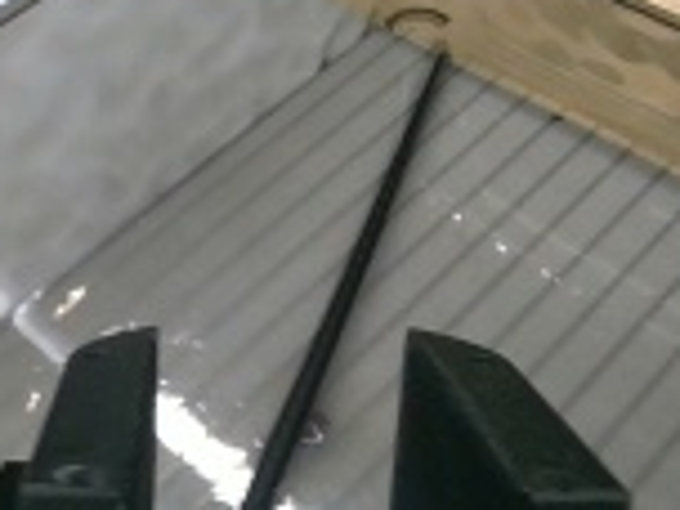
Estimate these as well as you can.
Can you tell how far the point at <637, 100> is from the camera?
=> 0.262 m
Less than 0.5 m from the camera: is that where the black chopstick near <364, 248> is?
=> yes
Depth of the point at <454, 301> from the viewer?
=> 0.230 m
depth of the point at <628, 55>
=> 0.260 m
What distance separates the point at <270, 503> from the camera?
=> 0.198 m
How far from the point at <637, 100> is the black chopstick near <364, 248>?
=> 0.081 m
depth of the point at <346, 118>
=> 0.266 m
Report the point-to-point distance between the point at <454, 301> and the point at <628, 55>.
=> 0.080 m
